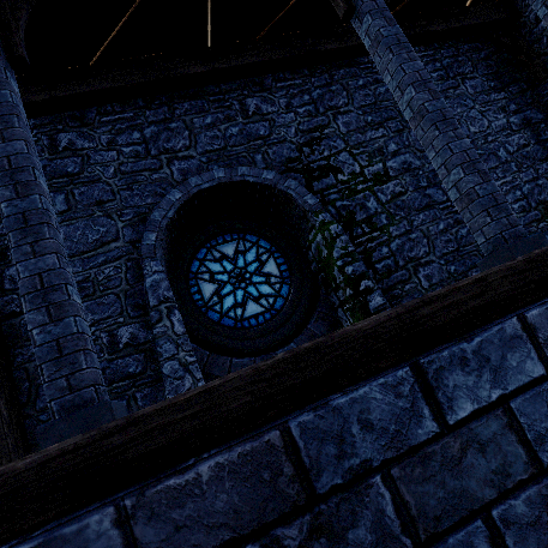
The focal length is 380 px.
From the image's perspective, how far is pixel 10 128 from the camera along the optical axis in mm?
3751

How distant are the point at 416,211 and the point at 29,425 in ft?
24.2

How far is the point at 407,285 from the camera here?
6941 mm

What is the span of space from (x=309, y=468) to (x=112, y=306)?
5.80 m

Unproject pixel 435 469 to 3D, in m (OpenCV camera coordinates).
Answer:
(0.39, 0.47, 0.90)

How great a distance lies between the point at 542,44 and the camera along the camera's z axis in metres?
8.67

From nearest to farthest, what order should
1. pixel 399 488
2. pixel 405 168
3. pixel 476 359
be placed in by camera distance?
pixel 399 488, pixel 476 359, pixel 405 168

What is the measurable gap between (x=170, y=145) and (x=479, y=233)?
5450mm

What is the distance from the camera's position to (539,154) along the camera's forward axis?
8.58 m

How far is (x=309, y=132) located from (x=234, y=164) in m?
1.76

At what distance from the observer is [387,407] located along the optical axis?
94cm

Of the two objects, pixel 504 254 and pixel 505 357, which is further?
pixel 504 254

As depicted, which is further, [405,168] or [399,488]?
[405,168]

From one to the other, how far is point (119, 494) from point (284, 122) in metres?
7.83

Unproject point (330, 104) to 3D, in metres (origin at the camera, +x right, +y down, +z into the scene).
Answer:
(1.20, -3.53, 8.15)

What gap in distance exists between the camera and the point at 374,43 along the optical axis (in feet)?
16.9

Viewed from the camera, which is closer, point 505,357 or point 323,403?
point 323,403

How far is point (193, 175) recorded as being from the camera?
23.2 ft

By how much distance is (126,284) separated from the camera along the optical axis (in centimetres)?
620

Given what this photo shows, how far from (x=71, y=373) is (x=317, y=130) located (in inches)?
258

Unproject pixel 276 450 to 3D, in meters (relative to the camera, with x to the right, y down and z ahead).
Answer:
(0.01, 0.40, 0.86)

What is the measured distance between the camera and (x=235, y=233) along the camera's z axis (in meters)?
8.05

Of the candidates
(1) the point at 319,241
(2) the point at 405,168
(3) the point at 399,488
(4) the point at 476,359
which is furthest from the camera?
(2) the point at 405,168
